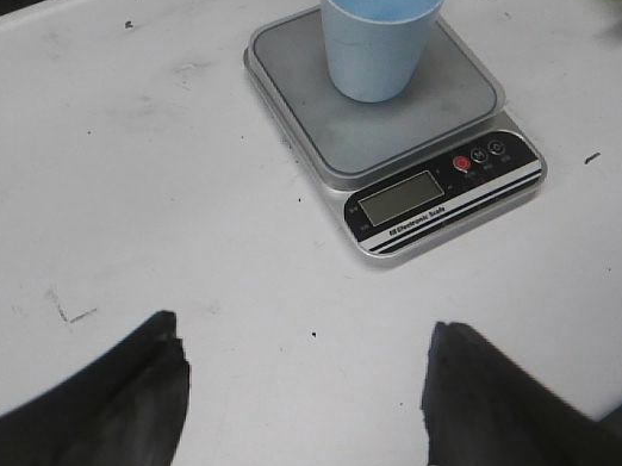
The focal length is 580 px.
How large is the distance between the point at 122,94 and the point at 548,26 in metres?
0.348

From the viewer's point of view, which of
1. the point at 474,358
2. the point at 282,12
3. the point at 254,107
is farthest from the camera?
the point at 282,12

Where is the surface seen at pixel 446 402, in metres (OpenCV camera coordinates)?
(0.025, 0.031, 0.107)

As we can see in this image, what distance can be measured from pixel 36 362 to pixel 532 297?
0.306m

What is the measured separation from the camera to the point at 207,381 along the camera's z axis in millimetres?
347

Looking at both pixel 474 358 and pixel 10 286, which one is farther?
pixel 10 286

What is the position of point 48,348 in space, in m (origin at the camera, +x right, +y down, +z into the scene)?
(-0.158, 0.069, 0.357)

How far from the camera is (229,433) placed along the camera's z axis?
1.095ft

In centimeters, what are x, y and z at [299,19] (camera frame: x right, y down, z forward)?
(-0.8, -15.7, 43.0)

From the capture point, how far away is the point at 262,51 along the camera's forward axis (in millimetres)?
416

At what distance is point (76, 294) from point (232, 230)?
0.105m

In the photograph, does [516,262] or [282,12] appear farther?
[282,12]

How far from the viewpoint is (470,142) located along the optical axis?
15.78 inches

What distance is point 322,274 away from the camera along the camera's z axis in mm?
379

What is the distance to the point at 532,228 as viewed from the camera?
1.296ft

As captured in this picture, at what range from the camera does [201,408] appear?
34.0 cm

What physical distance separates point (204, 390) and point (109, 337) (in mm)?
69

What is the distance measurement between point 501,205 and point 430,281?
0.069 m

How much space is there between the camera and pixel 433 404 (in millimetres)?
114

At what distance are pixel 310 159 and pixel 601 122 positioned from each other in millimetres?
225

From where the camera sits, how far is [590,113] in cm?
44.1

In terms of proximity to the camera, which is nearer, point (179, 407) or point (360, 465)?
point (179, 407)

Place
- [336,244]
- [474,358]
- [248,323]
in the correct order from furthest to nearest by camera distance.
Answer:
[336,244] → [248,323] → [474,358]
